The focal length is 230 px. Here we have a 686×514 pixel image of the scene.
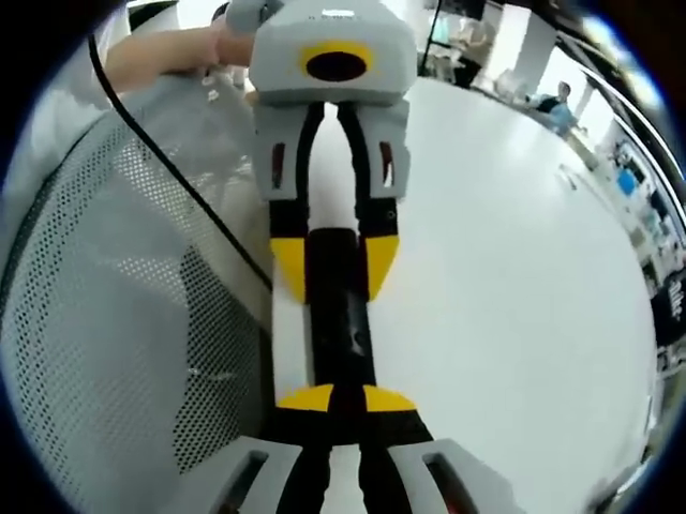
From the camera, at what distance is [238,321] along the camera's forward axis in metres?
0.163

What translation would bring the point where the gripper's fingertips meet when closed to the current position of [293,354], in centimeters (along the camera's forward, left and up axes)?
(1.5, 4.5, 0.4)

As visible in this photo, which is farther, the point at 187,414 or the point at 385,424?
the point at 187,414

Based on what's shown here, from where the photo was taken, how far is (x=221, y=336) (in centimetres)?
14.8

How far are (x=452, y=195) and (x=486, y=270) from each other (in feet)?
0.303

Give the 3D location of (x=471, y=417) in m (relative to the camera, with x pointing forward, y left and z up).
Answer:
(0.127, -0.095, -0.104)

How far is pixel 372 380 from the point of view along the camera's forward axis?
0.127 meters

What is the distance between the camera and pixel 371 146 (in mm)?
111

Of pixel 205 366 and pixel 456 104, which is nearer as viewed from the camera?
pixel 205 366

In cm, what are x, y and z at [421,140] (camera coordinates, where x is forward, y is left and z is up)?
(26.3, -10.9, 19.2)

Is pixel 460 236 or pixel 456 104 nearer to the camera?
pixel 460 236

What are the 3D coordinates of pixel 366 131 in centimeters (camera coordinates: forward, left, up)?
(10.7, -1.2, 8.1)

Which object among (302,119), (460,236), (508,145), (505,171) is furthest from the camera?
(508,145)

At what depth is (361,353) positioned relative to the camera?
132mm

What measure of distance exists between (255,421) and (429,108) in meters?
0.534

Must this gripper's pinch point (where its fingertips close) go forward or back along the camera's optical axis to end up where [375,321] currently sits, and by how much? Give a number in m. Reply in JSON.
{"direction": "forward", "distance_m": 0.029}

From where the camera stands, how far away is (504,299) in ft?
0.552

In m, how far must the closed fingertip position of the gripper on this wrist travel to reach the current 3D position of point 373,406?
0.047

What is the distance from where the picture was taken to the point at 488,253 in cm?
18.8

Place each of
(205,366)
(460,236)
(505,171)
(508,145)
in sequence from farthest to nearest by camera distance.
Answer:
(508,145) > (505,171) > (460,236) > (205,366)

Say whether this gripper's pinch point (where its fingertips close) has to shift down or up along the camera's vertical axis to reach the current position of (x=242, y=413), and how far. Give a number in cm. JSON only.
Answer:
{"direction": "down", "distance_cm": 4.5}

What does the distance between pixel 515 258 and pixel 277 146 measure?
0.236 metres

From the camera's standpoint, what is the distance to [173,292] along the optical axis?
0.417 ft

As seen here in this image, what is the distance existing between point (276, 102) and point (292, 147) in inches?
1.13

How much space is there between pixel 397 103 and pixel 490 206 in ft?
0.614

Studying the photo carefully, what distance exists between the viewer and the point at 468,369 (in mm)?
143

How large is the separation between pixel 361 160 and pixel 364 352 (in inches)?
4.52
